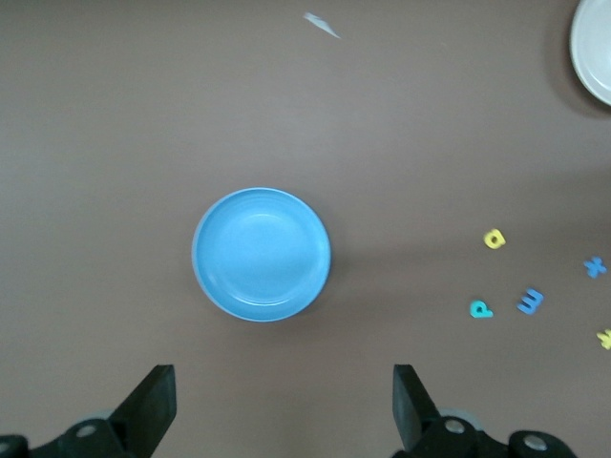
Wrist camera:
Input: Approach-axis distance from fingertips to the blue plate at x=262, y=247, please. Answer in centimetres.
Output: 38.7 centimetres.
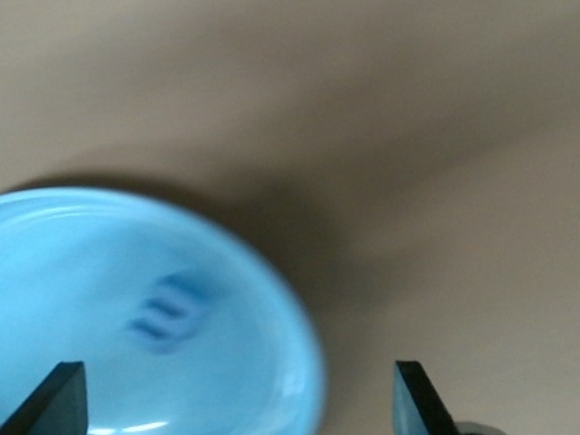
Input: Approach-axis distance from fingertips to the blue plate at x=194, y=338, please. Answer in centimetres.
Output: 7.5 centimetres.
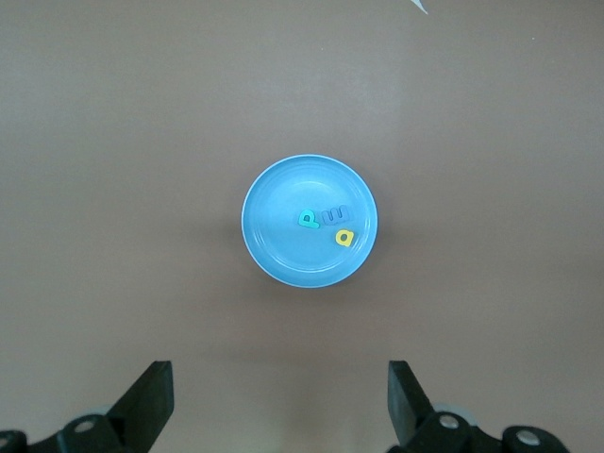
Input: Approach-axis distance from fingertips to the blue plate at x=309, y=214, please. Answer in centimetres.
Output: 38.3 centimetres.
